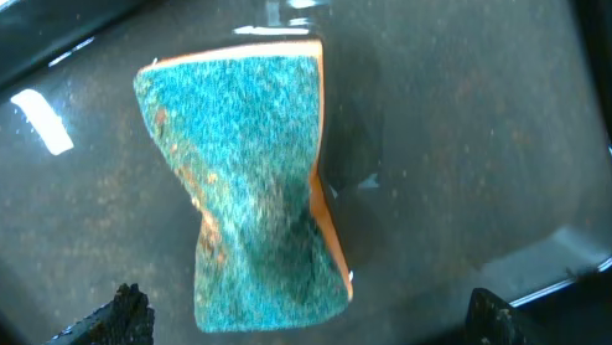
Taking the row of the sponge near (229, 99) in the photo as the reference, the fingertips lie below it.
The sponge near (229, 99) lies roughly 6.2 cm from the fingertips.
